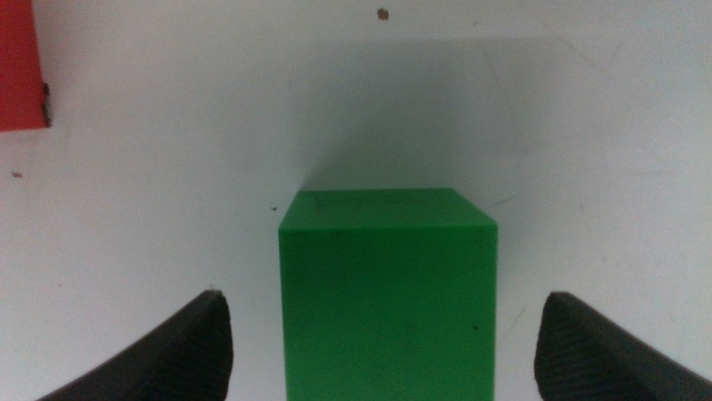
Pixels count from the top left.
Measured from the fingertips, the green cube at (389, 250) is 0.8 inches away.
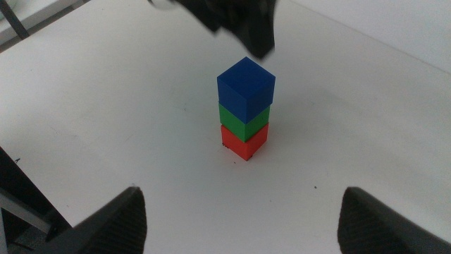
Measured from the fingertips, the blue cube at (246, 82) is 10.3 inches away.
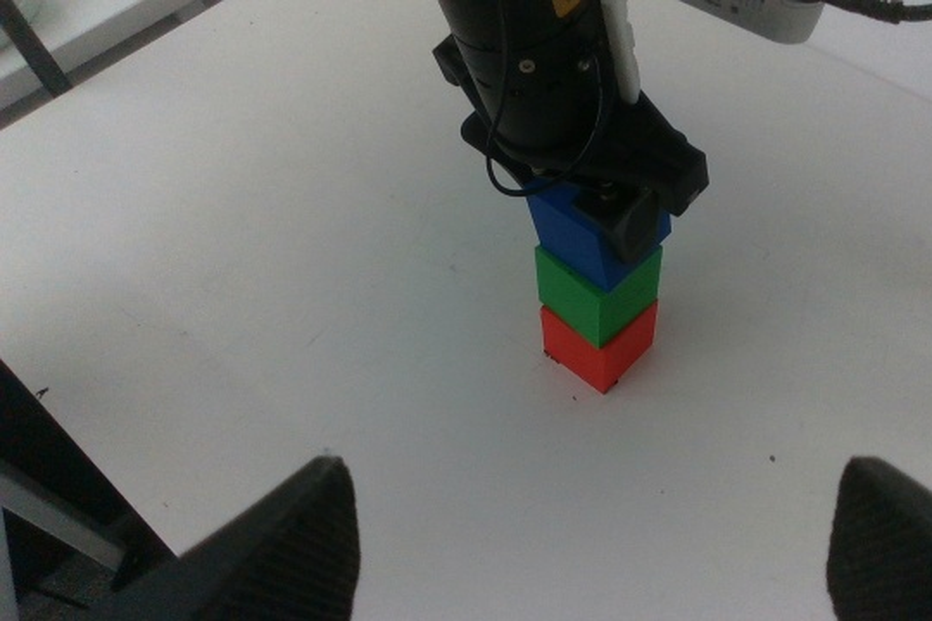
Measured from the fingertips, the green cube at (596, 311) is 11.1 inches away.
